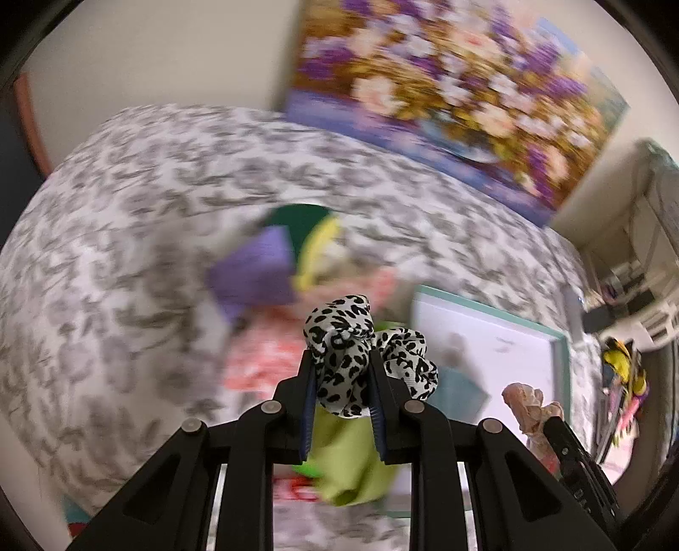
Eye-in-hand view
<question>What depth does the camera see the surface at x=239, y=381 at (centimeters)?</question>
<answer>20.0 cm</answer>
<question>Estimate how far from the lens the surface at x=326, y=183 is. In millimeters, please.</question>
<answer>344 mm</answer>
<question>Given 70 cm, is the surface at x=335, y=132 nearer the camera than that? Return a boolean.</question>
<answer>true</answer>
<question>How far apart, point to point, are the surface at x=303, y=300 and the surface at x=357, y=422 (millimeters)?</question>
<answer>109 mm</answer>
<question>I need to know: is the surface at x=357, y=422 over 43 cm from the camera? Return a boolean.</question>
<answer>false</answer>
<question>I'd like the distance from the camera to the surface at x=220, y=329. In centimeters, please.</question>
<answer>23.1 cm</answer>
